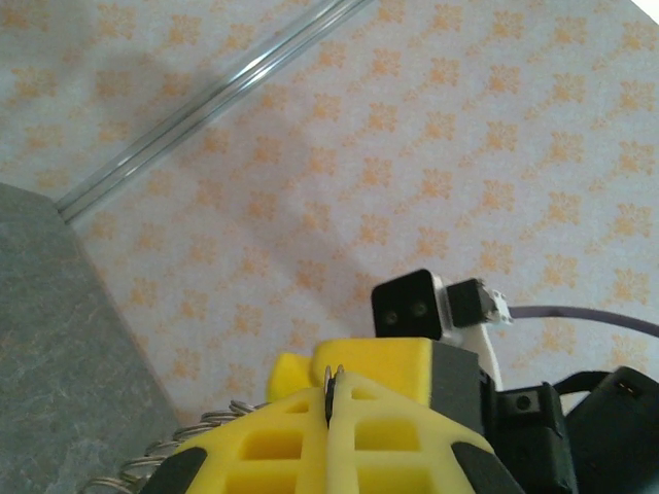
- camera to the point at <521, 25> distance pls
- Estimated at 0.643 m.
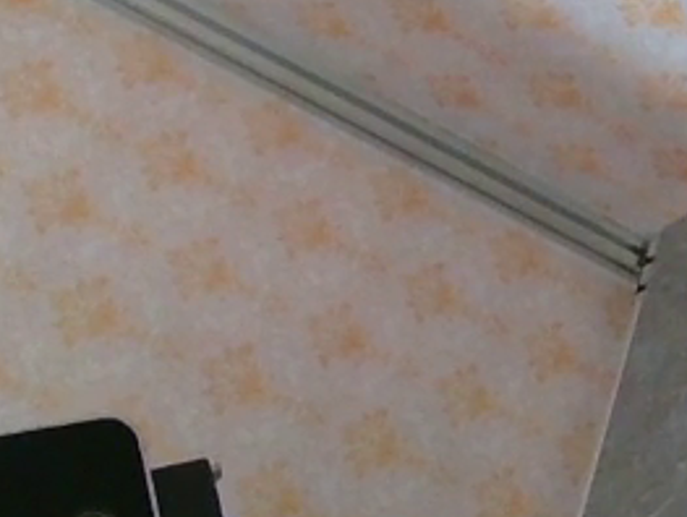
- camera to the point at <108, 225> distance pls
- Estimated at 0.835 m.
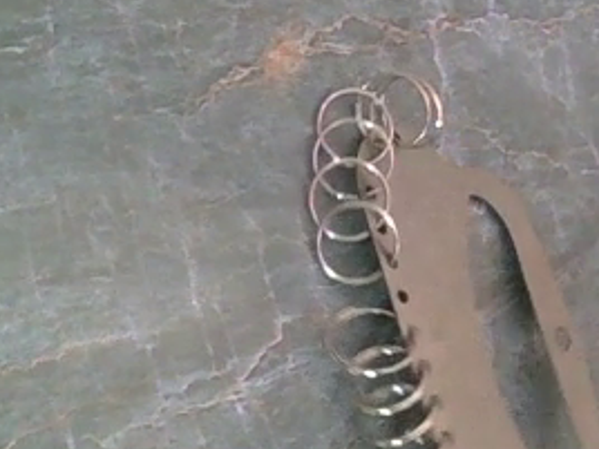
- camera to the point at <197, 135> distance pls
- Estimated at 0.226 m.
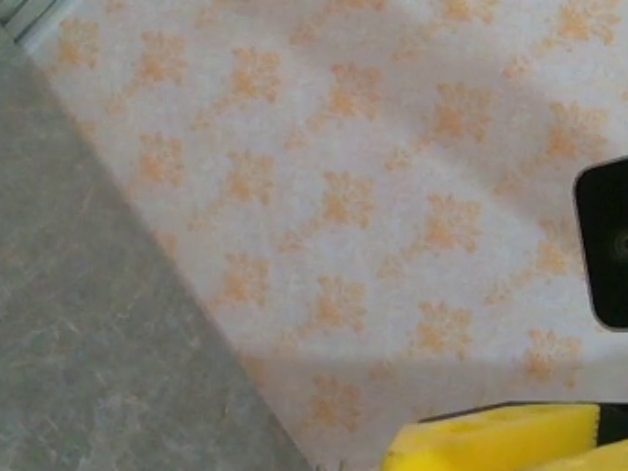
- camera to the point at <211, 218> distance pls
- Estimated at 0.690 m.
